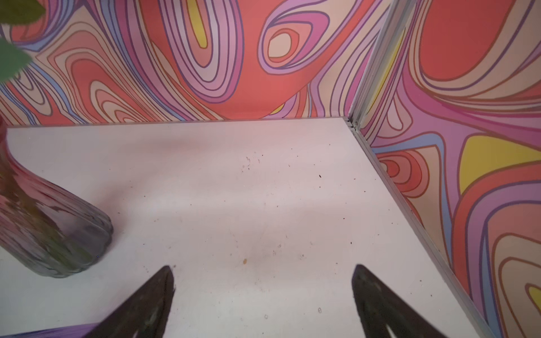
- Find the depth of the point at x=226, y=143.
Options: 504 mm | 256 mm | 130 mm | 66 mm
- 504 mm
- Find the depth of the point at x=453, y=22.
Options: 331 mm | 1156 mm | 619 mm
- 331 mm
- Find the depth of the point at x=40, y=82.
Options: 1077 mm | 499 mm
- 499 mm
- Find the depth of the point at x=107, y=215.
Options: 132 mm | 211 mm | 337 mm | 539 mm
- 337 mm
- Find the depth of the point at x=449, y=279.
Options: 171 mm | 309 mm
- 309 mm
